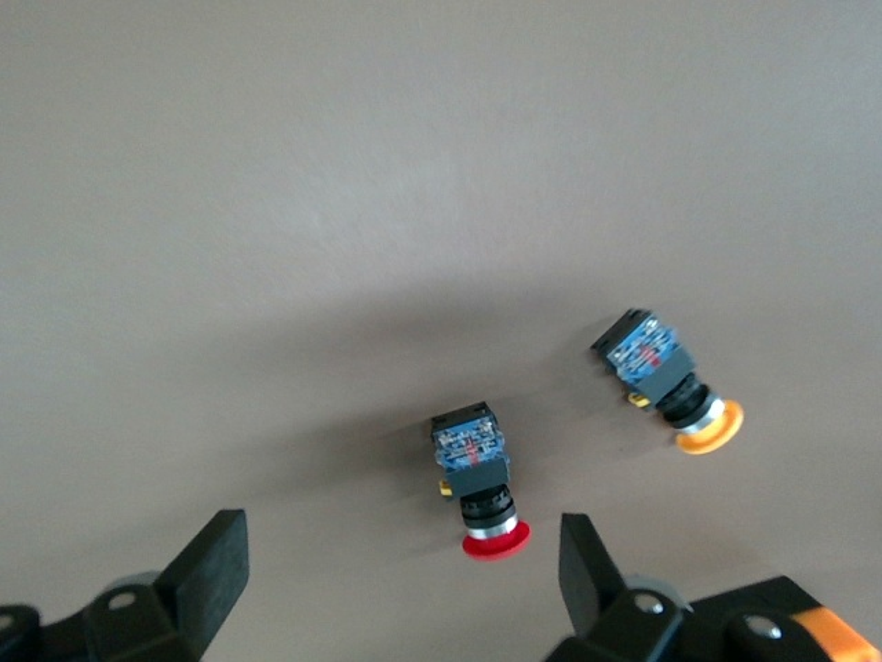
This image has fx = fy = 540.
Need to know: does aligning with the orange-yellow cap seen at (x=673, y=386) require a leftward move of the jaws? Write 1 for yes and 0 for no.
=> 0
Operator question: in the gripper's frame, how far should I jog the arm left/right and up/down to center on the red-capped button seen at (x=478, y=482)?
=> 30mm to the right, then 31mm down
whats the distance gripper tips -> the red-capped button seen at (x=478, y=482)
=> about 118mm
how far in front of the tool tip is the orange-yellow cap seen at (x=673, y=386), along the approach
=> about 114mm
